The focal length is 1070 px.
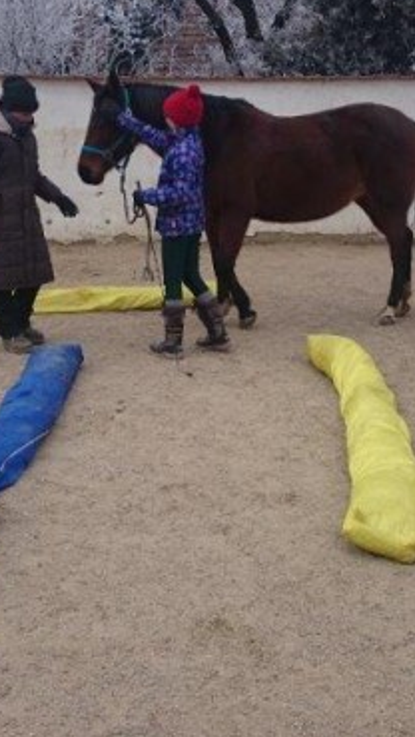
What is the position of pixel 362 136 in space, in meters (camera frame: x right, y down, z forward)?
(1.06, -1.59, 7.29)

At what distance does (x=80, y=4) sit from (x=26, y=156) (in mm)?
10339

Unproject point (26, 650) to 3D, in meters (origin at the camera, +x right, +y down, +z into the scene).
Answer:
(-0.53, 0.83, 3.22)

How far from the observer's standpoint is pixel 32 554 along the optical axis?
388 cm

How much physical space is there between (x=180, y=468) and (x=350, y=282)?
15.5ft

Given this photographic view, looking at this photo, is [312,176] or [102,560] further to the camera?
[312,176]

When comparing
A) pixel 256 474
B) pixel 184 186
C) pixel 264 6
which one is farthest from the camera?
pixel 264 6

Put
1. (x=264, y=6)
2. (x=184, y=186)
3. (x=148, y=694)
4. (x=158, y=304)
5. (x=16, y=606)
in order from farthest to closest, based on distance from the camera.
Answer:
(x=264, y=6) → (x=158, y=304) → (x=184, y=186) → (x=16, y=606) → (x=148, y=694)

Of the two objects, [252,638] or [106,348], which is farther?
[106,348]

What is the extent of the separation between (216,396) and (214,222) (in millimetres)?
1707

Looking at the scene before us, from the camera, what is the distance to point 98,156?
21.9ft

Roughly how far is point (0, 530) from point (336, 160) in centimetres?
417

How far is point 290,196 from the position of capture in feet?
24.0

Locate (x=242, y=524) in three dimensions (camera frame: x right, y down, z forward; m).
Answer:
(0.13, 0.59, 4.12)

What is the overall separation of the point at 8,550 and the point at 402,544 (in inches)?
55.1

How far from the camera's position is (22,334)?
6815 mm

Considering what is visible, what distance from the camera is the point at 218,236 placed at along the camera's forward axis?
706 cm

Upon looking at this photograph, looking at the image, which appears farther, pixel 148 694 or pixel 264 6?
pixel 264 6

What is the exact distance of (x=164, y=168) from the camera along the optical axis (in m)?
6.23

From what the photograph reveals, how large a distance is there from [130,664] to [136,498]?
1.29m

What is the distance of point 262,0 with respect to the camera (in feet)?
54.4

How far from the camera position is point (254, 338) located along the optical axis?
23.2 ft

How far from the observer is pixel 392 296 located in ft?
24.6
